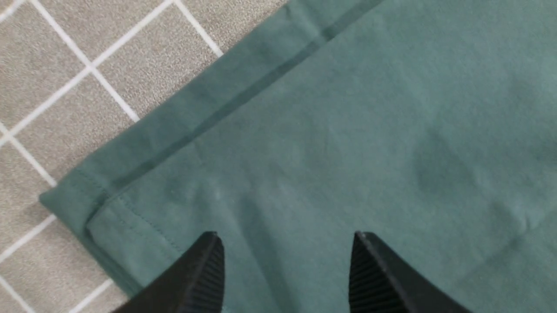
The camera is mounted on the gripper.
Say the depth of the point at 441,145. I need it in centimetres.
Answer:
It's roughly 17.8 centimetres from the lens.
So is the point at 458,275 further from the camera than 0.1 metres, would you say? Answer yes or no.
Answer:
yes
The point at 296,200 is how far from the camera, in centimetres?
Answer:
Looks like 18.3 centimetres.
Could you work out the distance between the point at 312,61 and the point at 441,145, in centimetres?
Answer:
Close to 6.9 centimetres.
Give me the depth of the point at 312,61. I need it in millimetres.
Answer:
Looks like 172 millimetres.
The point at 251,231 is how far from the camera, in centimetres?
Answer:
Roughly 18.4 centimetres from the viewpoint.
